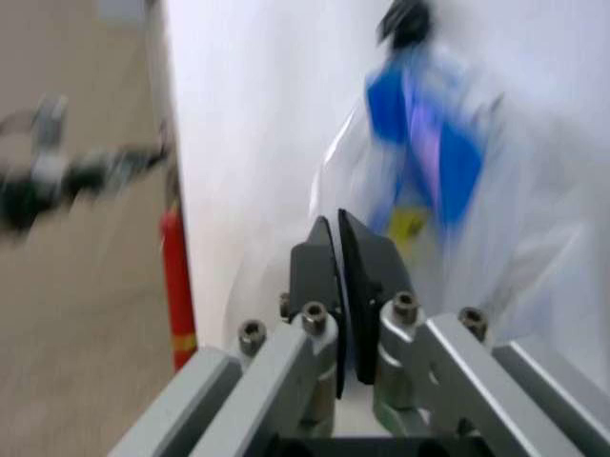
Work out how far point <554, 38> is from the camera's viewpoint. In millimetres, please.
298 millimeters

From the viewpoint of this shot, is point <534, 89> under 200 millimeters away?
no

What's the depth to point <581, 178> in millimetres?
291 millimeters

